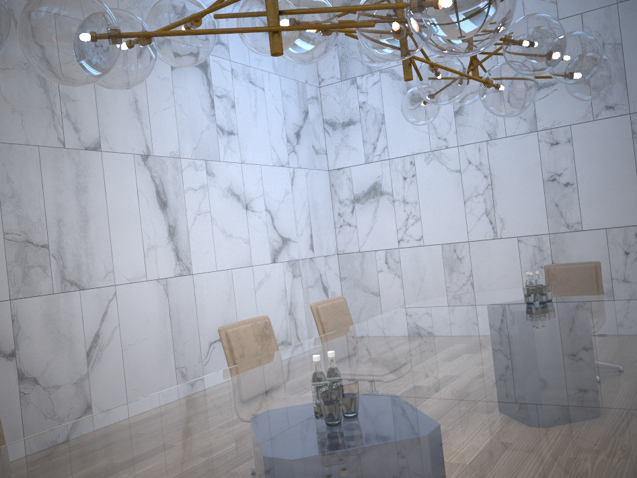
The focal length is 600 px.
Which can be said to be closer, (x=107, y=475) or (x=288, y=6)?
(x=107, y=475)

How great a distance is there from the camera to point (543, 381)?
7.18 feet

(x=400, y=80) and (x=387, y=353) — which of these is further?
(x=400, y=80)

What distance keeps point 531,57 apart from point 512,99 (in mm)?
295

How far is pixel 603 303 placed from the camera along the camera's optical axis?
3952 millimetres

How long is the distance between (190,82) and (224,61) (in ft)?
2.35

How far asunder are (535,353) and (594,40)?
170 centimetres

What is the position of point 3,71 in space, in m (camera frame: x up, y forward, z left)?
(1.35, 4.80, 2.55)

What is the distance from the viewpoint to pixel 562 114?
23.2ft

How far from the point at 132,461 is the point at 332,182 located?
7264 millimetres

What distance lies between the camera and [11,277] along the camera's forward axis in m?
4.70

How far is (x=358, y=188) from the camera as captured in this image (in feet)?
28.3

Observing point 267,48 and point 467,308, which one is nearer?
point 267,48

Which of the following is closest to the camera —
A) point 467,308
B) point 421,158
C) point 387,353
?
point 387,353

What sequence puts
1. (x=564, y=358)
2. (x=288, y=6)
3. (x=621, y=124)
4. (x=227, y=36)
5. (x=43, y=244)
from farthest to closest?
(x=227, y=36), (x=621, y=124), (x=43, y=244), (x=564, y=358), (x=288, y=6)

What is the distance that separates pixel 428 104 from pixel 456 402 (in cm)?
260

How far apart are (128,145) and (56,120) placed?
762mm

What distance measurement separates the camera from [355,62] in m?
8.54

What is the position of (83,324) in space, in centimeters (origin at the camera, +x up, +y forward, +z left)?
(-75, 519, 206)

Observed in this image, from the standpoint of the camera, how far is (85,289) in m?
5.24

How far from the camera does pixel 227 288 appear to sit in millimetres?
6773

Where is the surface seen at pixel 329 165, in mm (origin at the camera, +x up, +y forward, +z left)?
(1095, 8869, -160)

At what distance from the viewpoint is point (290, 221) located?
7929 millimetres
